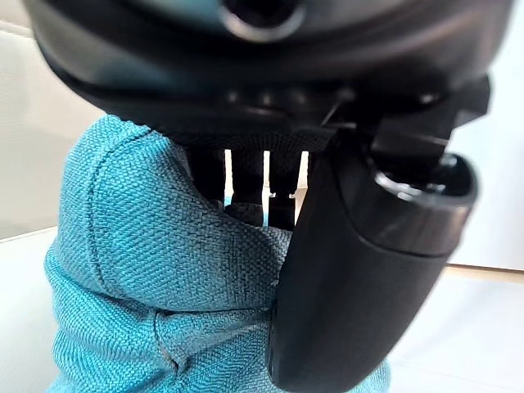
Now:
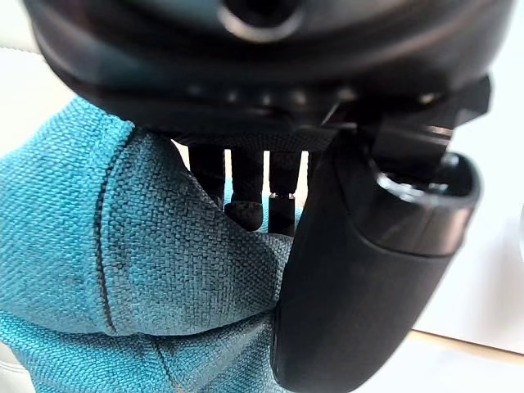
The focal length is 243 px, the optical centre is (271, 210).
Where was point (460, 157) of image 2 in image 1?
on the gripper
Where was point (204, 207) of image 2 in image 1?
moved
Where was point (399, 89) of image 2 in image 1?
on the gripper
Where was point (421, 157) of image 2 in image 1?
on the gripper
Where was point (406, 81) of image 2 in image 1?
on the gripper
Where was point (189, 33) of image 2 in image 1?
on the gripper
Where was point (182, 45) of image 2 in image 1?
on the gripper
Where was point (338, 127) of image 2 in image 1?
on the gripper
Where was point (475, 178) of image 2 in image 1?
on the gripper
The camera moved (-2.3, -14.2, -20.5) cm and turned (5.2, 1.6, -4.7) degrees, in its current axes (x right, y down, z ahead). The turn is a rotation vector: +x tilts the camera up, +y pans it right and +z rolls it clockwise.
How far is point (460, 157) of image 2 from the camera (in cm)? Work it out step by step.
In image 1: it moves with the camera, so can't triangulate
Depth by eye ≈ 5.3 cm
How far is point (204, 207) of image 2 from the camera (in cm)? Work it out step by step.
In image 1: it moved, so can't triangulate
Depth by eye ≈ 6.5 cm
